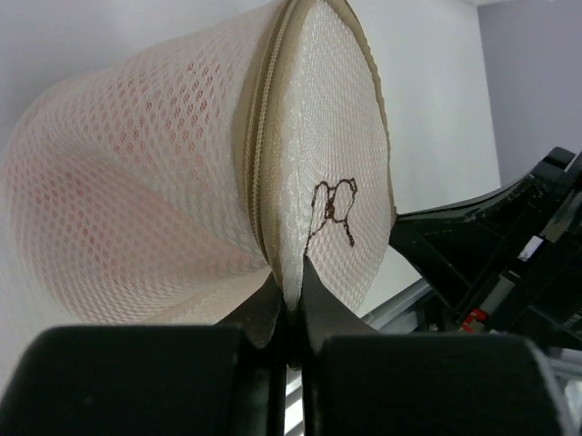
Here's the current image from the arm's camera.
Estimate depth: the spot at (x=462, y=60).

That's 564 mm.

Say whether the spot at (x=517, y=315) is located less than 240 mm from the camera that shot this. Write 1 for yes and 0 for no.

1

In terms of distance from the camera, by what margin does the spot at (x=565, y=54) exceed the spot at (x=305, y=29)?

460 mm, approximately.

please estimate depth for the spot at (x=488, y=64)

654 mm from the camera.

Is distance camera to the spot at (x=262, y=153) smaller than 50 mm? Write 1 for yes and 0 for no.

0

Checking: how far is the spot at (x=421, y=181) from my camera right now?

463 mm from the camera.

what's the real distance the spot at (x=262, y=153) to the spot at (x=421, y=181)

Best guess: 398 mm.

